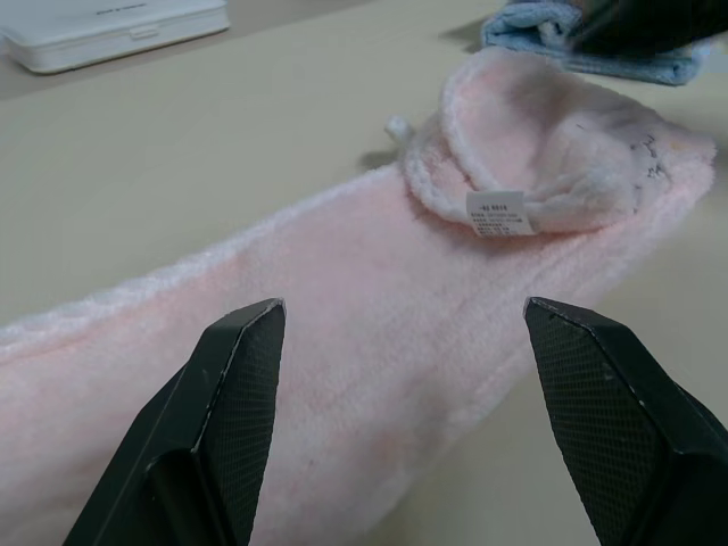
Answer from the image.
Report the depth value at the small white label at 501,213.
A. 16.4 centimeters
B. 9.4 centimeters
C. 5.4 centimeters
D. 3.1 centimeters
A. 16.4 centimeters
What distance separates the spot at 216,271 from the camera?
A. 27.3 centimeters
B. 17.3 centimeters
B. 17.3 centimeters
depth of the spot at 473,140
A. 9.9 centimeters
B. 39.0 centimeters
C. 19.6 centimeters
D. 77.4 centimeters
C. 19.6 centimeters
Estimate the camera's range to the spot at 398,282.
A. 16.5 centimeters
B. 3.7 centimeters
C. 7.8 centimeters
A. 16.5 centimeters
